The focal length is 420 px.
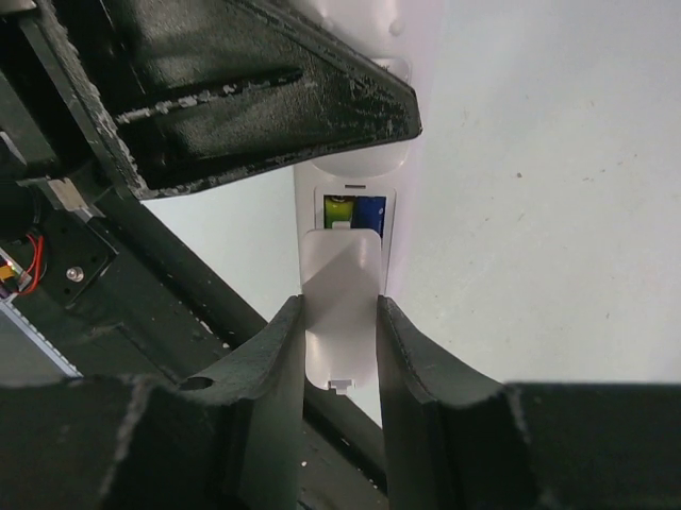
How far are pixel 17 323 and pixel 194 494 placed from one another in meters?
0.463

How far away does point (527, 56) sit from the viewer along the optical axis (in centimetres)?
35.6

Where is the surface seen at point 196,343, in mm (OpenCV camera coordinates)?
(-138, 80, 384)

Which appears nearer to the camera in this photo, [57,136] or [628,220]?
[57,136]

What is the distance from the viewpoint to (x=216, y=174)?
0.120 meters

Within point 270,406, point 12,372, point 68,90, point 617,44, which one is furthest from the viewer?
point 12,372

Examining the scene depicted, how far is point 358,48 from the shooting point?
0.113m

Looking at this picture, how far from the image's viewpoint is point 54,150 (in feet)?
0.352

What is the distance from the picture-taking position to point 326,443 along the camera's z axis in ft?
1.244

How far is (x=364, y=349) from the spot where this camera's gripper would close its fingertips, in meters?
0.024

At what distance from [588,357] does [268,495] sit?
14.37 inches

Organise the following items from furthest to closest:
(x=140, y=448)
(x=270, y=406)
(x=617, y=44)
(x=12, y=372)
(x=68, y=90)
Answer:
(x=12, y=372) → (x=617, y=44) → (x=68, y=90) → (x=270, y=406) → (x=140, y=448)

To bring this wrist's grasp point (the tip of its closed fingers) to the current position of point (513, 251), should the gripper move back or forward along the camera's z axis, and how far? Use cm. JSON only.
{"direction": "forward", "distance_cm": 21.3}

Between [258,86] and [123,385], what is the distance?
95 mm

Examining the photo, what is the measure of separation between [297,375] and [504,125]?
32.7 cm

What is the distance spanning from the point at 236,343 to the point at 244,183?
14.8 centimetres

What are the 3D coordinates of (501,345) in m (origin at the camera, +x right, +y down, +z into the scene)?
(0.138, 0.078, 0.366)

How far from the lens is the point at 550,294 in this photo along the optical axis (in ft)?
1.185

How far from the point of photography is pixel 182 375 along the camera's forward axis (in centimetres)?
38.5

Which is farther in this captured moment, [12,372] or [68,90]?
[12,372]

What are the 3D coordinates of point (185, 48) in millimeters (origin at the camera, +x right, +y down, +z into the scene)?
(-42, -55, 107)

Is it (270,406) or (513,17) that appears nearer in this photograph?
(270,406)

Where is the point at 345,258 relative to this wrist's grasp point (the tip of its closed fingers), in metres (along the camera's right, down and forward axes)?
(0.001, -0.017, -0.002)

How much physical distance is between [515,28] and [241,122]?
337mm

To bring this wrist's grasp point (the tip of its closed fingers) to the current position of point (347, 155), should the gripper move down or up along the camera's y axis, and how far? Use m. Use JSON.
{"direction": "up", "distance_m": 0.049}

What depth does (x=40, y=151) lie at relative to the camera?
0.107m

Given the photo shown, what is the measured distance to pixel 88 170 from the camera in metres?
0.114
